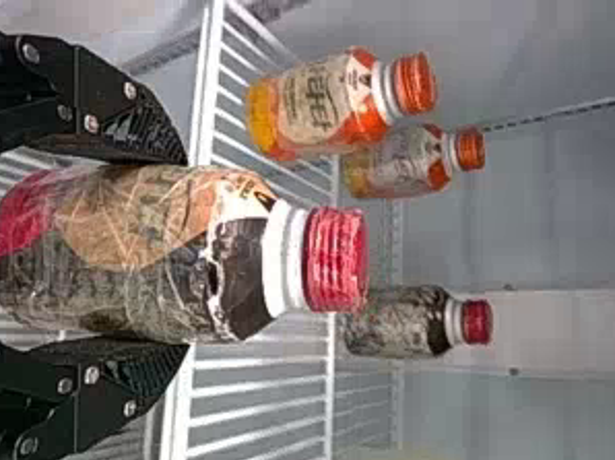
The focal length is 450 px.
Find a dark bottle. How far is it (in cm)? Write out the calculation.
Pixel: (411, 322)
Opposite edges: (345, 325), (489, 317)
Apparent span = √((489 - 345)² + (325 - 317)²) = 144 px
Physical span ≈ 12.2 cm
Depth = focal length × physical span / apparent span = 450 × 12.2 / 144 = 38.1 cm
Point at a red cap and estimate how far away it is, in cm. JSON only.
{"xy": [345, 293], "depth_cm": 13.0}
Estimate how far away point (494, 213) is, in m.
0.53
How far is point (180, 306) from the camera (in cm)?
12.7
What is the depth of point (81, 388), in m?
0.11
